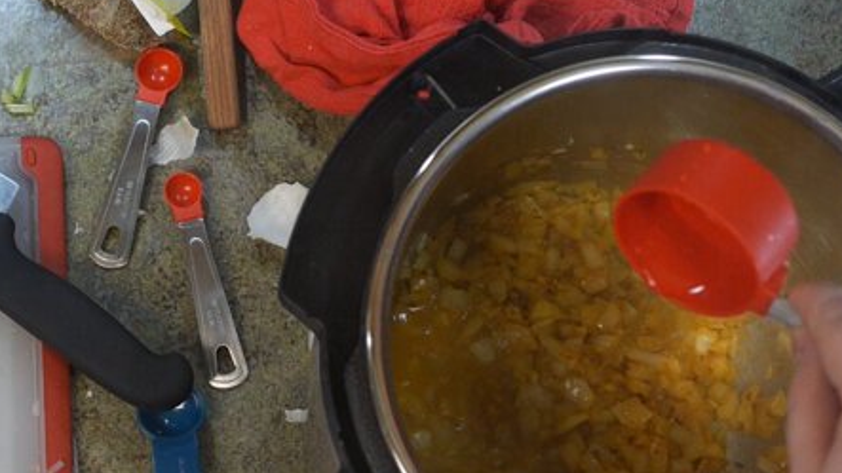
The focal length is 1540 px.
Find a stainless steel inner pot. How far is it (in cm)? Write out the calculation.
Pixel: (660, 118)
Endpoints: (392, 443), (831, 113)
Apparent size = sqrt((831 - 392)^2 + (443 - 113)^2) = 549 px
True size ≈ 23.4 cm
Distance from the camera = focal length * true size / apparent size = 1540 * 23.4 / 549 = 65.6 cm
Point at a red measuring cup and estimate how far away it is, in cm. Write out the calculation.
Pixel: (708, 228)
Endpoints: (639, 179), (784, 282)
Apparent size = sqrt((784 - 639)^2 + (282 - 179)^2) = 178 px
True size ≈ 7.1 cm
Distance from the camera = focal length * true size / apparent size = 1540 * 7.1 / 178 = 61.4 cm
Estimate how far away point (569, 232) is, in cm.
72.8
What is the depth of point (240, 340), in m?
0.805
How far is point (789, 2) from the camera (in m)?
0.853
